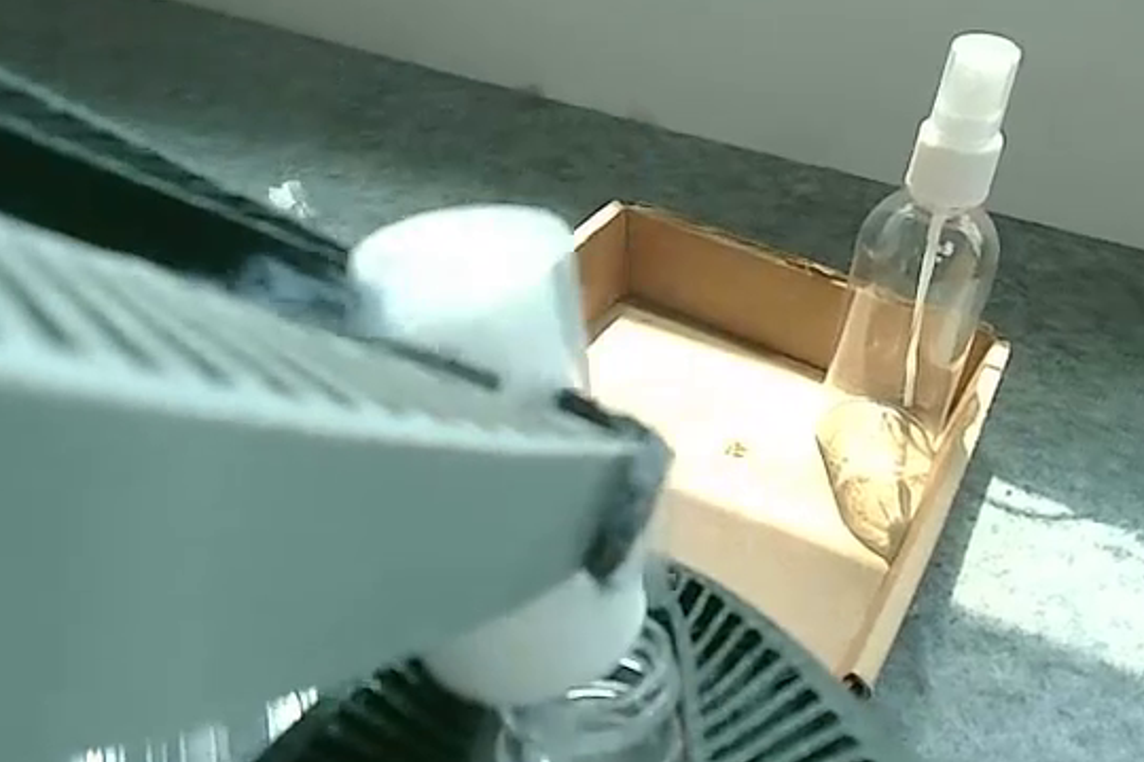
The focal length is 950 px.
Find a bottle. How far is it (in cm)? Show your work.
Location: (926, 250)
Opposite edges: (841, 515), (998, 36)
Span in the image = √((998 − 841)² + (515 − 36)²) = 504 px
Physical span ≈ 14.9 cm
Distance = focal length × physical span / span in the image = 950 × 14.9 / 504 = 28.1 cm
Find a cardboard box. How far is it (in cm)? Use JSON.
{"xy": [715, 329], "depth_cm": 37.1}
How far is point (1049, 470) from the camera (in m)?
0.333
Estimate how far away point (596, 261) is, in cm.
35.4
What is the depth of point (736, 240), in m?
0.352
